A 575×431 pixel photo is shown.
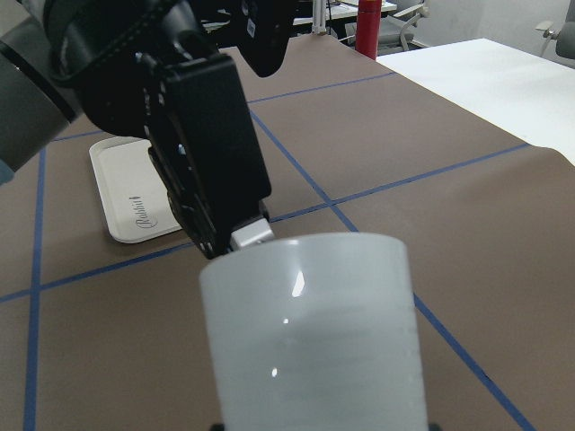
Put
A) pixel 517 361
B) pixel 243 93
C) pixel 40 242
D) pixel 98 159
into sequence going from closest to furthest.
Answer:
pixel 243 93 < pixel 517 361 < pixel 40 242 < pixel 98 159

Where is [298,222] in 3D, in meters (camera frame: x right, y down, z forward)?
(0.014, 0.011, 0.582)

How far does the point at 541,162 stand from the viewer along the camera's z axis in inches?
26.85

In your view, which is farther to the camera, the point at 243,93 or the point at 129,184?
the point at 129,184

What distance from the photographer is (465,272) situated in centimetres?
49.8

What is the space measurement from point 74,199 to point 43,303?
207 mm

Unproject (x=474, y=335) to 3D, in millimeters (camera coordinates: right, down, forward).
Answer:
(193, 126, 429)

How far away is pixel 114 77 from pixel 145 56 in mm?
23

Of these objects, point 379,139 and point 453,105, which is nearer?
point 379,139

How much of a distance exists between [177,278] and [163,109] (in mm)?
341

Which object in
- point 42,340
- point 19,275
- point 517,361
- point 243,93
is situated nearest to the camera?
point 243,93

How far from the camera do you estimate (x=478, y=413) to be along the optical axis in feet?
1.201

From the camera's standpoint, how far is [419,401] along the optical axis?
130 mm

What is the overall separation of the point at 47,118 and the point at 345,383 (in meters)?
0.299

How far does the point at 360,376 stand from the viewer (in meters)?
0.116

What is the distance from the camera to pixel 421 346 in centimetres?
42.1

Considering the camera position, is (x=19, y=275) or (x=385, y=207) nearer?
(x=19, y=275)

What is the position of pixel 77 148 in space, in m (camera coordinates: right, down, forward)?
(-0.388, -0.121, 0.765)

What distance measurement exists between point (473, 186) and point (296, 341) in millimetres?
594

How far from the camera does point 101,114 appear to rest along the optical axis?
23.3cm

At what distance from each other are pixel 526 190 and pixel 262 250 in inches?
24.14

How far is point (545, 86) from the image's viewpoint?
3.876 ft

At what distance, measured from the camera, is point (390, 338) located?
0.123 meters
